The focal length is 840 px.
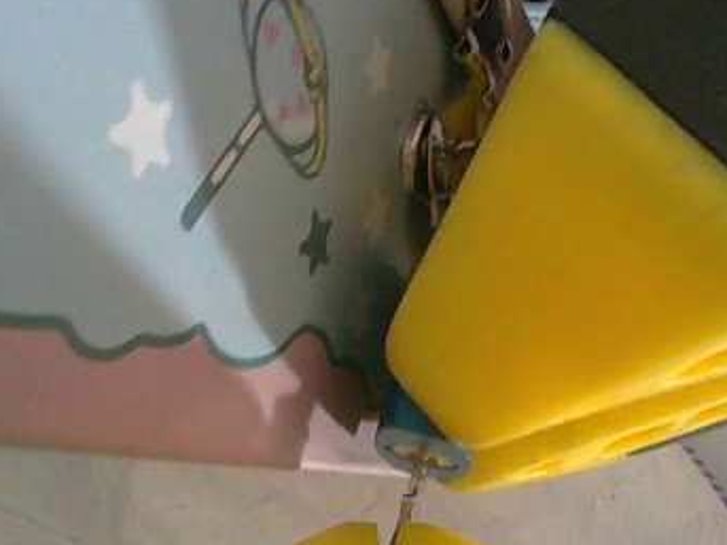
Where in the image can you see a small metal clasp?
(473, 109)

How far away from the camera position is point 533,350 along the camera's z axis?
2.92 inches

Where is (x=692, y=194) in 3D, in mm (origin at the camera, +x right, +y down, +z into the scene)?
(27, -6, 67)

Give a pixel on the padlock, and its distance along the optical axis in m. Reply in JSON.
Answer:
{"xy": [416, 444], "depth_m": 0.088}

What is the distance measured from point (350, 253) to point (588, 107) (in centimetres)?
2.8

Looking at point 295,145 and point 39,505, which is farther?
point 39,505

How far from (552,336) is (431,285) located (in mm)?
12

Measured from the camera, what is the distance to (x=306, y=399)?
0.273 feet

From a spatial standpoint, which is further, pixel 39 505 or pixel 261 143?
pixel 39 505

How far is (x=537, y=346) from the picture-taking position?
7.4 cm

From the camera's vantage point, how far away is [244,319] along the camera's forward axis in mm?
72

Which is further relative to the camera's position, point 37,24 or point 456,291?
point 456,291

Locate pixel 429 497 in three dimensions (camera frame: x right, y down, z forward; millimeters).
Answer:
(26, 87, 324)

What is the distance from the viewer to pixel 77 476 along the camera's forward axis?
211 mm

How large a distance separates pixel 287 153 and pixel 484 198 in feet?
0.059

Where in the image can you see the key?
[403, 507]

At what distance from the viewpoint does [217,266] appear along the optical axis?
67 millimetres

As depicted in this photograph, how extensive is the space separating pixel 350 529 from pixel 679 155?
0.166 feet

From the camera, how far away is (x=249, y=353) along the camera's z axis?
0.241ft

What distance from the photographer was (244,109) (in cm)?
6.5
